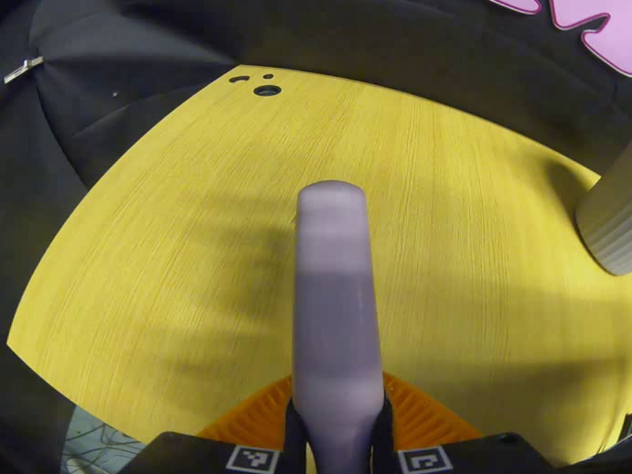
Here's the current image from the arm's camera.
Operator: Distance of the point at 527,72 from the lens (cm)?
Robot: That's 35.1 centimetres.
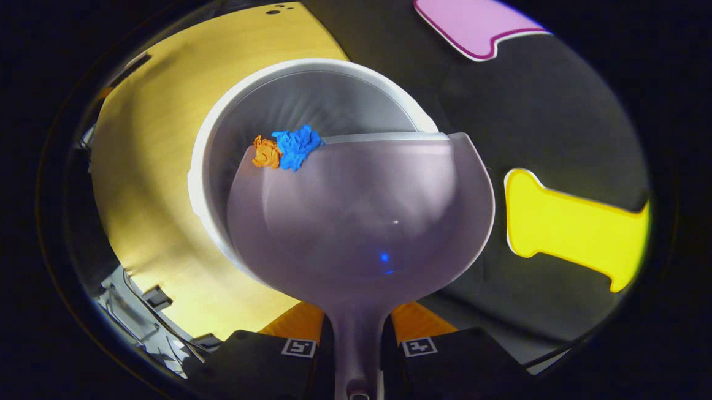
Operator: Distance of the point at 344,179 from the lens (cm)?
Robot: That's 16.8 centimetres.
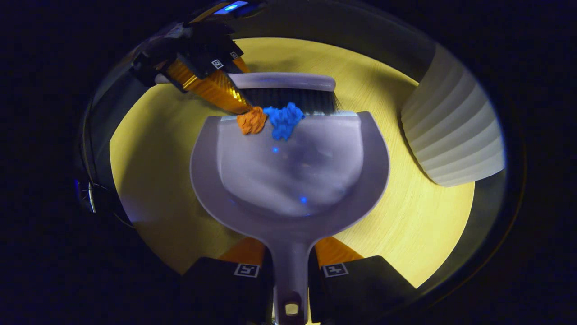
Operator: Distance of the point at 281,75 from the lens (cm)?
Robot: That's 14.1 centimetres.
